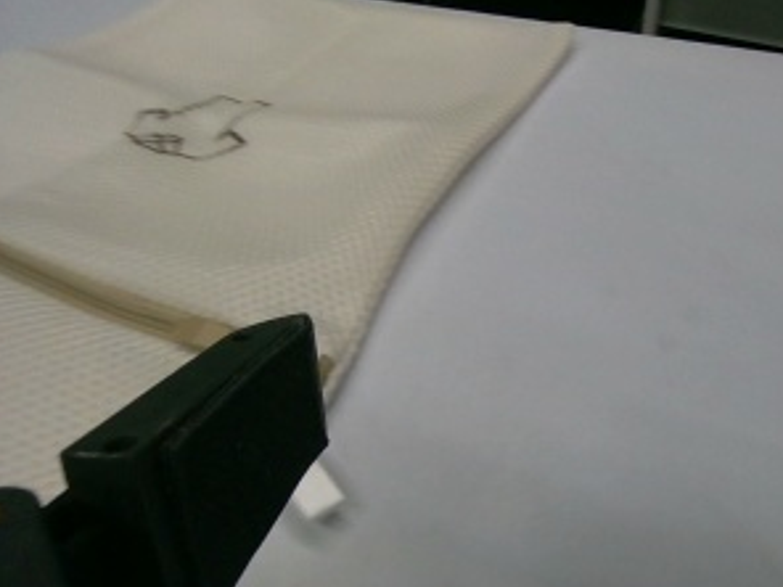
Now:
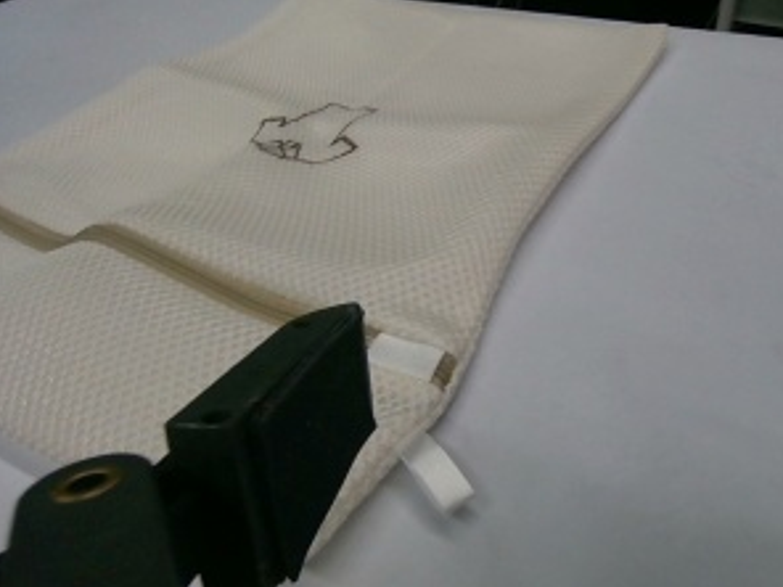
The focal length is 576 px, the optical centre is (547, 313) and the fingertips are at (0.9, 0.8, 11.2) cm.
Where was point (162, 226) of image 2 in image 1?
[10, 224]
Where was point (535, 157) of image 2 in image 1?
[431, 154]
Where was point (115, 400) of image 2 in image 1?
out of view
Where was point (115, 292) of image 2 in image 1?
out of view
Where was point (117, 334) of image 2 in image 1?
out of view
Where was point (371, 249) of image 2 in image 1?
[248, 249]
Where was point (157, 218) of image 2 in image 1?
[5, 216]
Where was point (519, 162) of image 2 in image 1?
[414, 159]
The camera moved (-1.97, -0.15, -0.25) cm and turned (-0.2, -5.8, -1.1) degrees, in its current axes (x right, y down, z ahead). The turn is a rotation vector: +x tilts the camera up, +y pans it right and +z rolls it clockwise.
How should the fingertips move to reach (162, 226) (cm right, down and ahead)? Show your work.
Same point in image 1: (10, 224)
Lens distortion: small
Without the rotation = (10, 224) rotated by (0.2, 5.8, 1.1) degrees = (111, 220)
Disparity in x = 111 - 162 = -51 px
Pixels from centre = 111 - 547 = -436 px
Depth = (focal length * move right - pixels from centre * move ahead) / disparity = (576 * (-1.97) - (-436) * (-0.25)) / (-51) = (-1134.72 - 109) / (-51) = -1243.72 / (-51) = 24.4 cm
Right of the camera ≈ -16.5 cm
Down from the camera ≈ -3.7 cm
From the fingertips = (right, down, depth) - fingertips = (-16.5, -3.7, 24.4) - (0.9, 0.8, 11.2) = (-17.4, -4.5, 13.2) cm
Is that point where the fingertips would close? no
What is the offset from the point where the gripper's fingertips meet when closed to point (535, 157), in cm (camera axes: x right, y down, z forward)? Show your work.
Same point in image 1: (431, 154)
Lens distortion: small
Without the rotation = (431, 154) rotated by (0.2, 5.8, 1.1) degrees = (494, 153)
Disparity in x = 494 - 535 = -41 px
Pixels from centre = 494 - 547 = -53 px
Depth = (focal length * move right - pixels from centre * move ahead) / disparity = (576 * (-1.97) - (-53) * (-0.25)) / (-41) = (-1134.72 - 13.25) / (-41) = -1147.97 / (-41) = 28.0 cm
Right of the camera = (x - centre x) * depth / focal length = (535 - 547) * 28.0 / 576 = -0.6 cm
Down from the camera = (y - centre y) * depth / focal length = (157 - 313) * 28.0 / 576 = -7.6 cm
From the fingertips = (right, down, depth) - fingertips = (-0.6, -7.6, 28.0) - (0.9, 0.8, 11.2) = (-1.5, -8.4, 16.8) cm
Is that point where the fingertips would close? no
